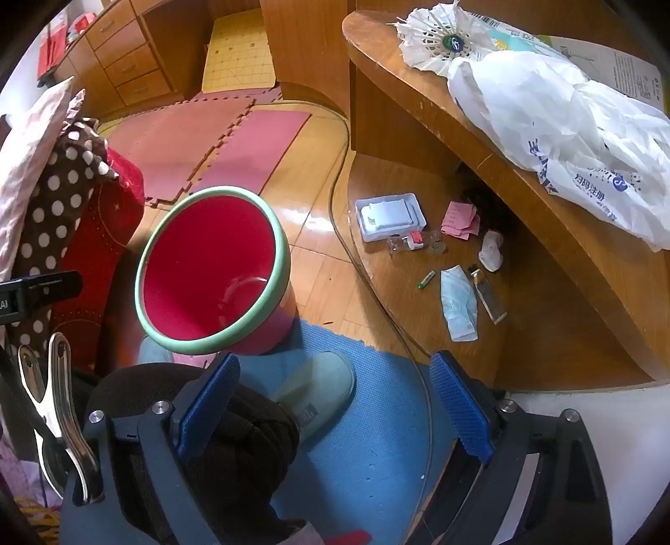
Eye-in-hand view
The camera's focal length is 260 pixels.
### What's the range from the camera to pixel column 418, row 81?
114 millimeters

### Quick check: how far is the white plastic tray near column 389, row 216 from the crumpled blue-white wrapper near column 458, row 303?
195 millimeters

### Compute the depth of the white plastic tray near column 389, row 216 in camera coordinates.
442 millimeters

### Say which is nearer to the lens: the low wooden shelf near column 545, row 335 or the white tissue wad near column 490, row 250.
The low wooden shelf

### Could you estimate how far the crumpled blue-white wrapper near column 458, row 303 is from the camera?
391 millimeters

### Looking at this photo, what's the depth of the red bin near column 210, row 268?
454 millimeters

